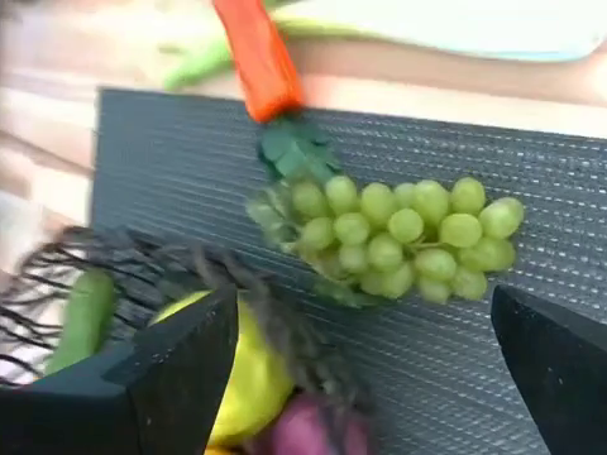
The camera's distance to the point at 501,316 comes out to 0.100 m.
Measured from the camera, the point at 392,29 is 0.222 m away.
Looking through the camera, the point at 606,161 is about 0.198 m away.
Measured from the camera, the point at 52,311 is 0.312 m away.
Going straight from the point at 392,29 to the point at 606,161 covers 0.132 m.
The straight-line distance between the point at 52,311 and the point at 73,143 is 0.192 m.
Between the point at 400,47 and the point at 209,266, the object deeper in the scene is the point at 400,47.
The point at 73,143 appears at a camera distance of 0.428 m.
